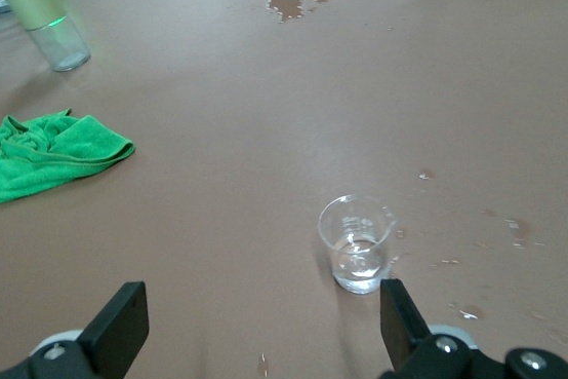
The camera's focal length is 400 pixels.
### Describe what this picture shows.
A robot gripper's two black fingers reach over a brownish-grey surface with scattered water drops, a small clear glass, a green cloth and part of a clear container with a light green upper part.

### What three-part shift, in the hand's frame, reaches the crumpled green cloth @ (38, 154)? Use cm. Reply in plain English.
Move the gripper 28.2 cm to the left, 0.9 cm up and 30.2 cm forward.

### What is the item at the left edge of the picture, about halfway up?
It is a green cloth.

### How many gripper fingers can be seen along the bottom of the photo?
There are two gripper fingers.

